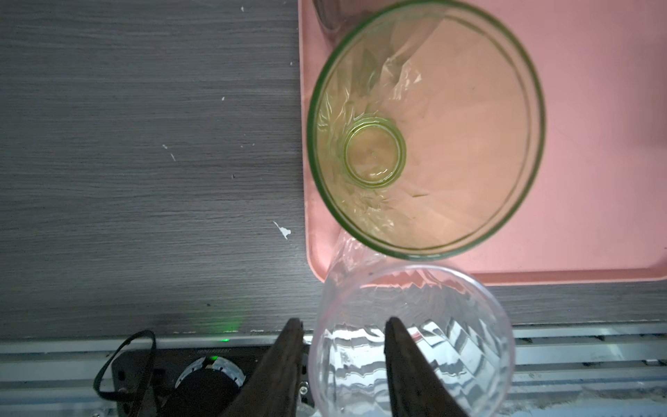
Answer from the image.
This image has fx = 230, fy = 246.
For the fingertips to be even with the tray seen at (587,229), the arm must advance 13.2 cm.
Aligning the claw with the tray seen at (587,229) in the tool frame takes 24.9 cm to the right and 4.3 cm down.
